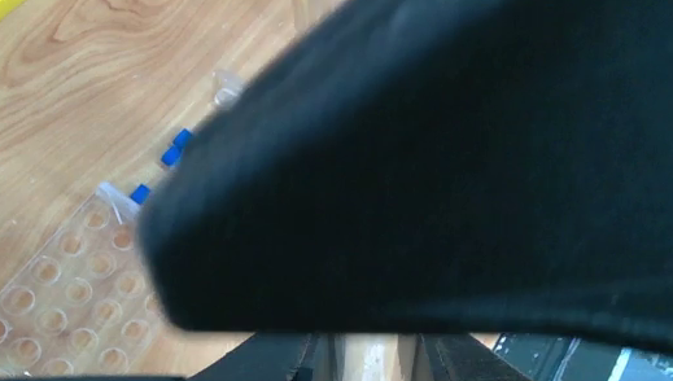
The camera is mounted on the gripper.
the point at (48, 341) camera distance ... 0.32m
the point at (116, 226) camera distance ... 0.34m
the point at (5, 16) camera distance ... 0.34m
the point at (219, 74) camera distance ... 0.39m
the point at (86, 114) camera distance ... 0.35m
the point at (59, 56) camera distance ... 0.35m
